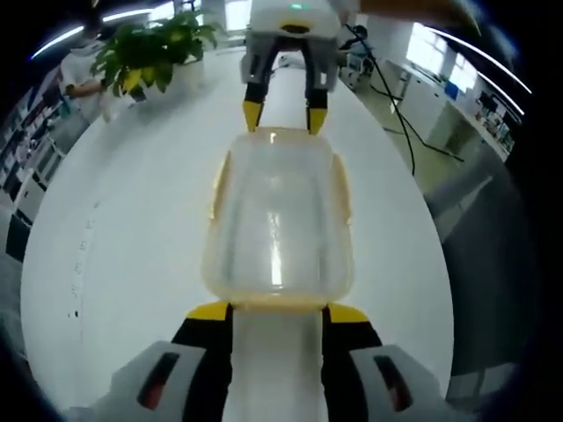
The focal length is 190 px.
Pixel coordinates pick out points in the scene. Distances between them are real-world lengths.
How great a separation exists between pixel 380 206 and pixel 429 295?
15.0 centimetres

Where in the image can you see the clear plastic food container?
[278,215]

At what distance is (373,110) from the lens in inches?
84.16

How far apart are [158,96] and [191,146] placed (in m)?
0.287

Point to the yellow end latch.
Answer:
[277,305]

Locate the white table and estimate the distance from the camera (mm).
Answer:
[132,229], 206 mm

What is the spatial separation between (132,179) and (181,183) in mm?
121

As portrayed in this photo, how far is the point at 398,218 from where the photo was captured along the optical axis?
0.753ft

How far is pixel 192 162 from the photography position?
0.268m

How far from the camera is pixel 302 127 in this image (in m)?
0.321

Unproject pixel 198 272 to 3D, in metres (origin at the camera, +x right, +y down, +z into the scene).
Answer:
(-0.089, 0.060, 0.185)

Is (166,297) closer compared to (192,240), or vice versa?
(166,297)

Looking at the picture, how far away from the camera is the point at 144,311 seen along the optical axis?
0.155 meters

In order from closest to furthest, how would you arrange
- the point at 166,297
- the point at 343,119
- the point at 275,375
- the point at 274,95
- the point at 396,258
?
1. the point at 275,375
2. the point at 166,297
3. the point at 396,258
4. the point at 343,119
5. the point at 274,95

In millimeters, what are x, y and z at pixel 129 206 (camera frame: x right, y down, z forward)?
(-238, -18, 225)

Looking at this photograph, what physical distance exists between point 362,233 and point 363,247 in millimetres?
19

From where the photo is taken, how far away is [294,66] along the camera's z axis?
1.918 feet

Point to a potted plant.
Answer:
(154, 54)

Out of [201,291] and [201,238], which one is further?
[201,238]

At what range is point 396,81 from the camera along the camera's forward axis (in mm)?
2180

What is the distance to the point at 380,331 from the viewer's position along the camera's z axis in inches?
6.09
